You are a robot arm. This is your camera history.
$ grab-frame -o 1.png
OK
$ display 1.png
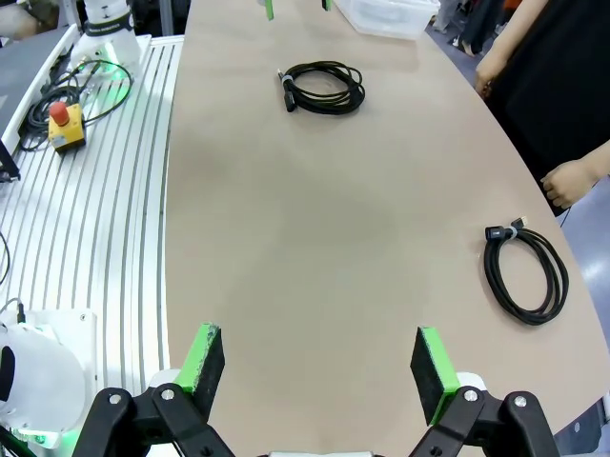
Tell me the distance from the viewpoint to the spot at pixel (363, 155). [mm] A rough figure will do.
479 millimeters

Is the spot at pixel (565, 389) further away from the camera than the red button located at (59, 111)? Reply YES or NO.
NO

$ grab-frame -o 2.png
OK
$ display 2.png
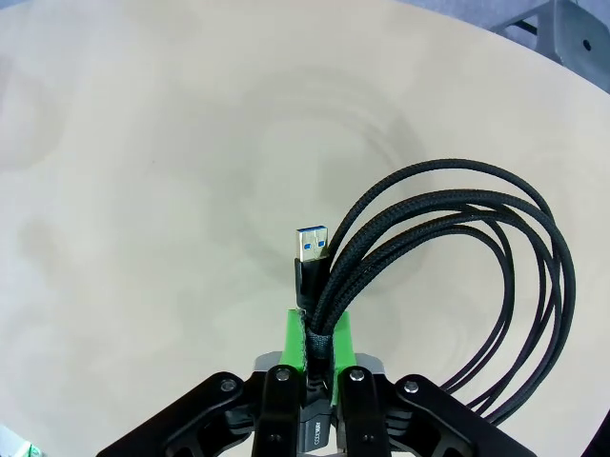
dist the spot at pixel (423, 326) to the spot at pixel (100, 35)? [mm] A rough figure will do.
384 millimeters

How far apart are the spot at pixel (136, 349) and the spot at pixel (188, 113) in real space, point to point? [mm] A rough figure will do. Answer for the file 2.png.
215 millimeters

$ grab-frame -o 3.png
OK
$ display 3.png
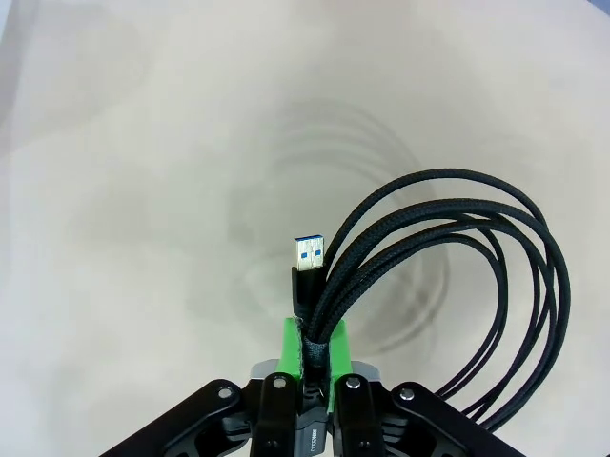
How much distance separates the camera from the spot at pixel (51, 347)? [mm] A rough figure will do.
215 millimeters

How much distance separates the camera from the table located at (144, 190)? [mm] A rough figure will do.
199 millimeters

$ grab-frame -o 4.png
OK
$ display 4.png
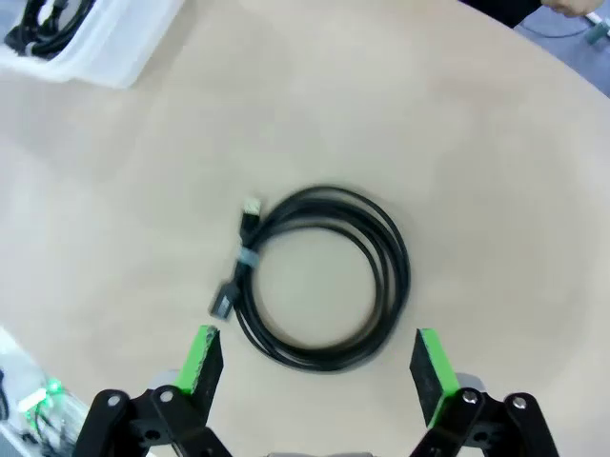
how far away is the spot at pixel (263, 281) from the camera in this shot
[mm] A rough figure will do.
298 millimeters

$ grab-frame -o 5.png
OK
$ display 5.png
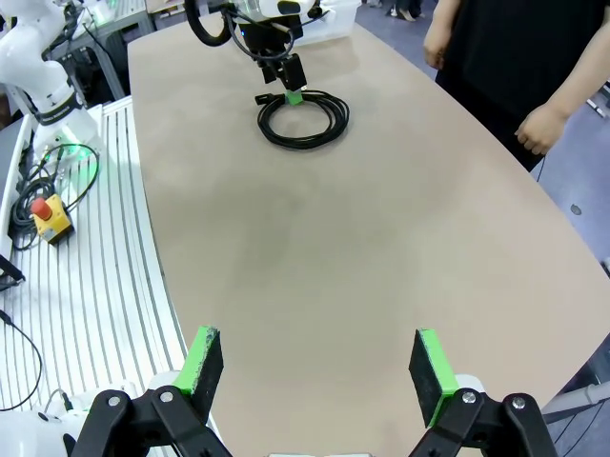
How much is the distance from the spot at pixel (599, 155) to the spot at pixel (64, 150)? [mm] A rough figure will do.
3005 millimeters

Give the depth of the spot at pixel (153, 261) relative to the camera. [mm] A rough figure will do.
608 millimeters

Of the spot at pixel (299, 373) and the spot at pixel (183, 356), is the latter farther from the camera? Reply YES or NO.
YES

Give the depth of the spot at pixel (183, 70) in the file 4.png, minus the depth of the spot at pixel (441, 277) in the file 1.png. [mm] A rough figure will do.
-98 millimeters

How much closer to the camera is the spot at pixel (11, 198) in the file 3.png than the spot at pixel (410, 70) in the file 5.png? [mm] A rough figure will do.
477 millimeters

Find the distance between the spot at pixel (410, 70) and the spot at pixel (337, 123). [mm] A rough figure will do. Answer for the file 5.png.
268 millimeters

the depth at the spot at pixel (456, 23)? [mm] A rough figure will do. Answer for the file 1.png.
2987 millimeters

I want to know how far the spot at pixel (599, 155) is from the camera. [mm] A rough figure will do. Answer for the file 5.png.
1812 millimeters

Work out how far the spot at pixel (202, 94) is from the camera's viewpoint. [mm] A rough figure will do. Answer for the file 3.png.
190 millimeters

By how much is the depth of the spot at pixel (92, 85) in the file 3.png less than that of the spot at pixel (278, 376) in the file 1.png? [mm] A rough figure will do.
134 millimeters

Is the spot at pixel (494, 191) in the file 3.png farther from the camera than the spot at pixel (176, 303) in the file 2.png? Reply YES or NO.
NO

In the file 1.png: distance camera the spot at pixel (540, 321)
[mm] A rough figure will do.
366 millimeters

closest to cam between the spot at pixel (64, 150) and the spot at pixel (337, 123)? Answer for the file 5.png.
the spot at pixel (337, 123)

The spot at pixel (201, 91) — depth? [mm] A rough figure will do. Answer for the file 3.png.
190 millimeters

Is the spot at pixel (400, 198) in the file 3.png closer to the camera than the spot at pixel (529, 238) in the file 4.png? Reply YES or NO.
YES

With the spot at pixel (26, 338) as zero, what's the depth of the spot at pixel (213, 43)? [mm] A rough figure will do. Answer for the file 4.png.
-56 millimeters

